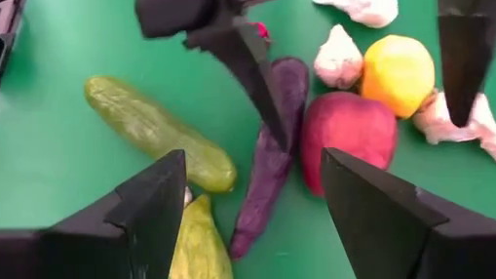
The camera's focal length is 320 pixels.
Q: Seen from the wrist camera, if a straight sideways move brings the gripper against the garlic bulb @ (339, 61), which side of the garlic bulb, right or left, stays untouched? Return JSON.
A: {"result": "right"}
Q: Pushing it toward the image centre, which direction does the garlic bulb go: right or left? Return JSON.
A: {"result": "left"}
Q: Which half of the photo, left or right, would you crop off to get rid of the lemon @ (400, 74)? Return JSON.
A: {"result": "right"}
